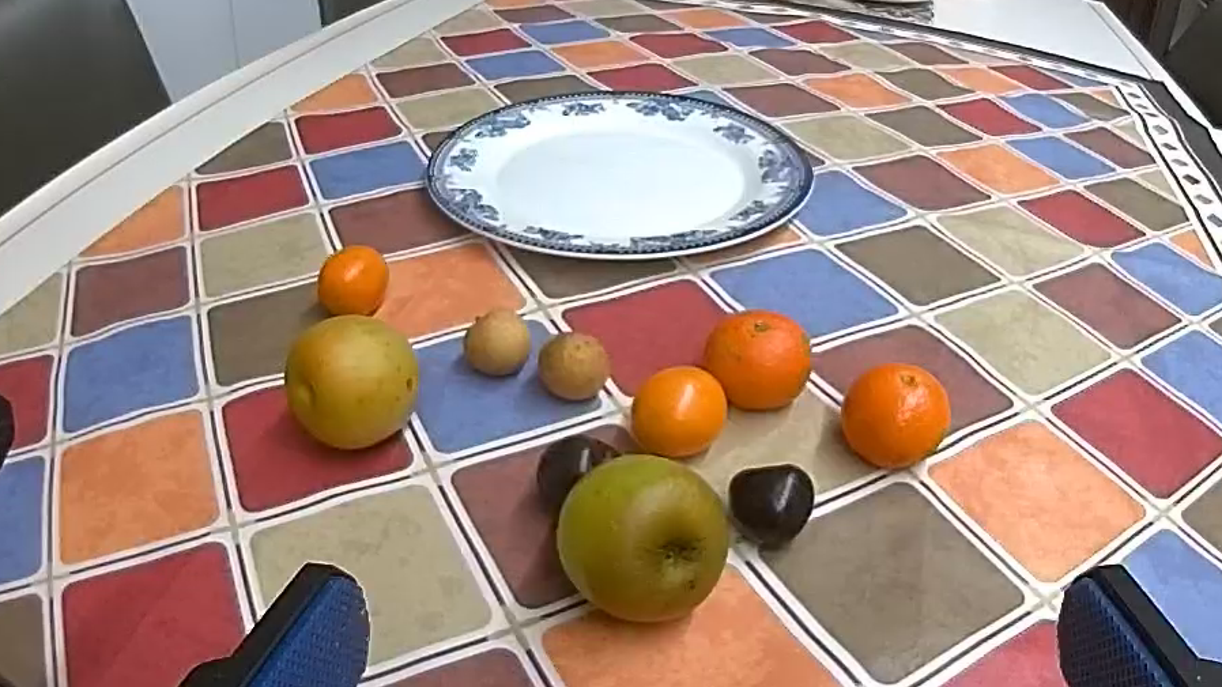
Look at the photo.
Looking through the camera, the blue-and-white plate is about 48.1 centimeters away.
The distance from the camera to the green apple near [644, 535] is 22.1 centimeters.
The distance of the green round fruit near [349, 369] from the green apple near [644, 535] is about 12.1 centimeters.
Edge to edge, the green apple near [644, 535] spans 4.8 centimeters.
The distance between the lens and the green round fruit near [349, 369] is 26.5 centimeters.
